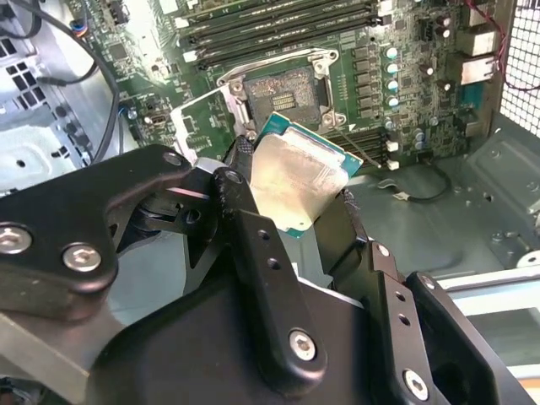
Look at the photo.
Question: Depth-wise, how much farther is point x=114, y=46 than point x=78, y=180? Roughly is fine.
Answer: 7 inches

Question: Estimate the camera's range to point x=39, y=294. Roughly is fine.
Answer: 2 inches

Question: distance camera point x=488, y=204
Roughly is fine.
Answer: 10 inches

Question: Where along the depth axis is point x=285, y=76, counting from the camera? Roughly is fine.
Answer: 11 inches

